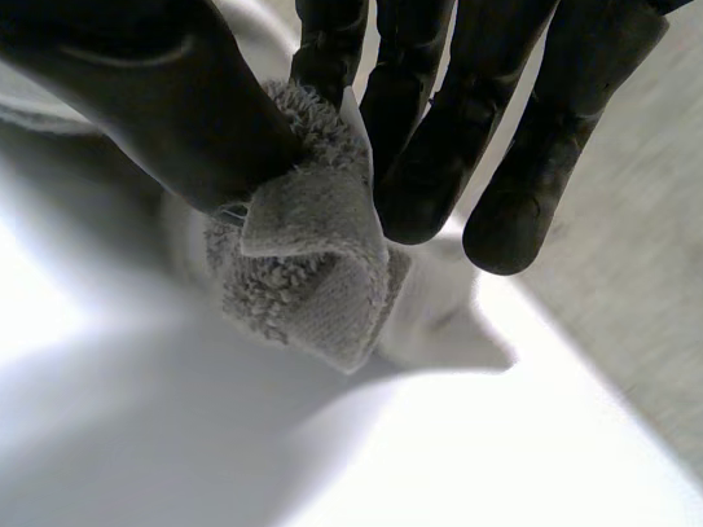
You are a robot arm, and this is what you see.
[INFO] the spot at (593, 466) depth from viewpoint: 43.3 centimetres.
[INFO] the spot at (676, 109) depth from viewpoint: 52.3 centimetres.
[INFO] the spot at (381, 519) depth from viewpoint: 27.5 centimetres.
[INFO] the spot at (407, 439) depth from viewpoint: 32.3 centimetres.
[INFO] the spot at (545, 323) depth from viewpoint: 58.0 centimetres.
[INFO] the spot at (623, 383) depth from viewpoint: 56.8 centimetres.
